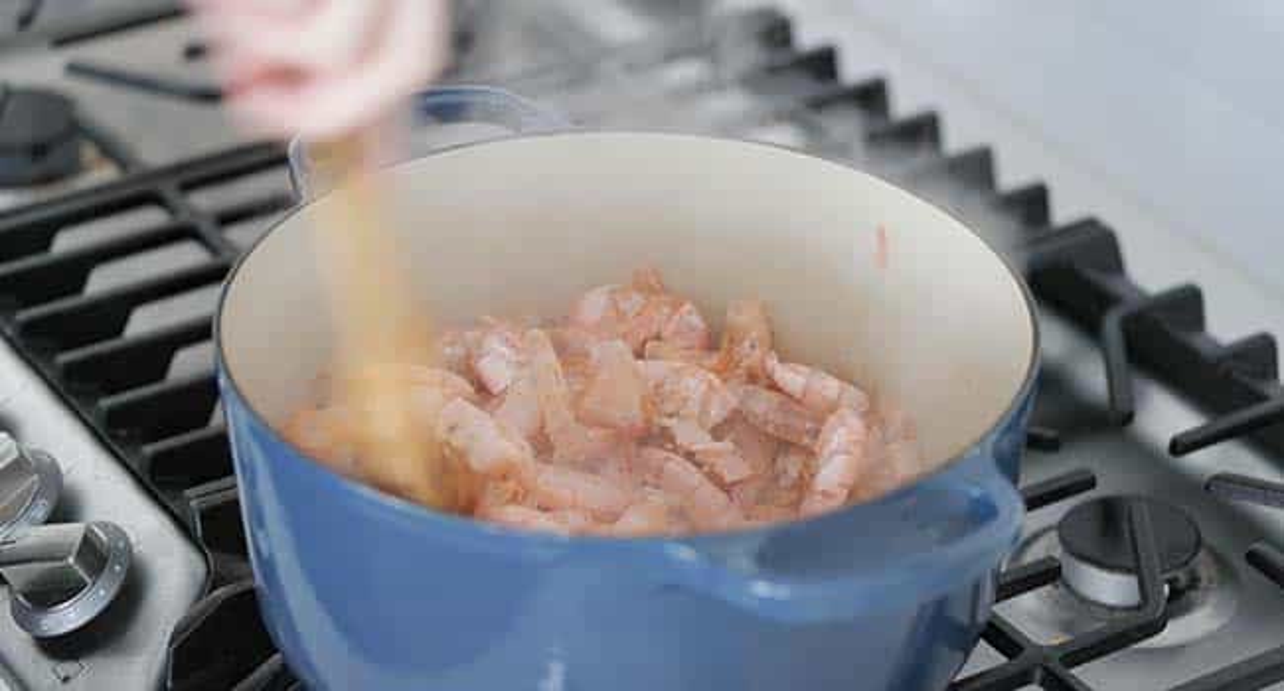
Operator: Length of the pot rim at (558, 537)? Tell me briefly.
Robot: Around 23 cm long.
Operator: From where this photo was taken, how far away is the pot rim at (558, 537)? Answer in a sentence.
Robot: It's about 83 cm away.
